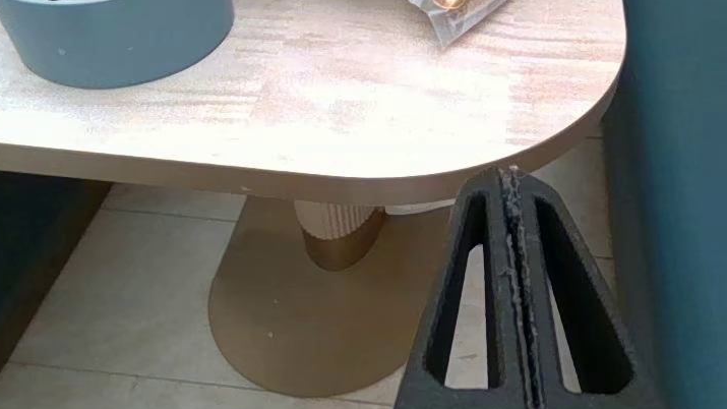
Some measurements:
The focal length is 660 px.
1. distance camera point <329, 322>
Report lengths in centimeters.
111.5cm.
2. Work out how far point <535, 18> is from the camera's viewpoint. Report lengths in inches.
14.9in.
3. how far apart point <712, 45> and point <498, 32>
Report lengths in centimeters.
57.4cm.
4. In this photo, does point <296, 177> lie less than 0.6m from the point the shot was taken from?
Yes.
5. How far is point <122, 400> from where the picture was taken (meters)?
1.044m.
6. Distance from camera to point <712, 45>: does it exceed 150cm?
No.
